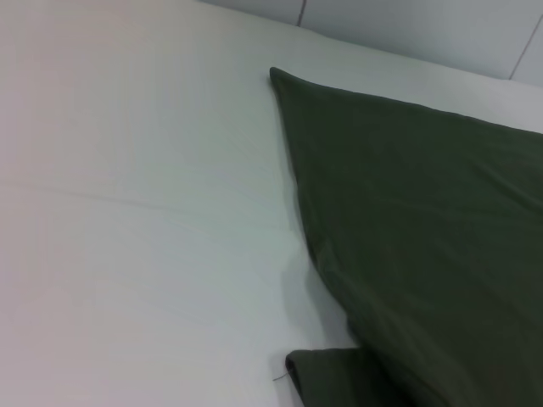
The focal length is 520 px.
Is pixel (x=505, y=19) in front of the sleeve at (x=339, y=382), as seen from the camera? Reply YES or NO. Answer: NO
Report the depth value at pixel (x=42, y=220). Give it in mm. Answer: approximately 291 mm
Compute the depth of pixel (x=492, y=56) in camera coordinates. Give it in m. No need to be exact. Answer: approximately 0.89 m
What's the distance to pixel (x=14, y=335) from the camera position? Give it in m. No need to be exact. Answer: approximately 0.22 m
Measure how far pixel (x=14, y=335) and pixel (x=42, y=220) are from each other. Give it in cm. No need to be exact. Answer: approximately 8 cm
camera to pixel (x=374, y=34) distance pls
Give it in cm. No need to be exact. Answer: approximately 85 cm
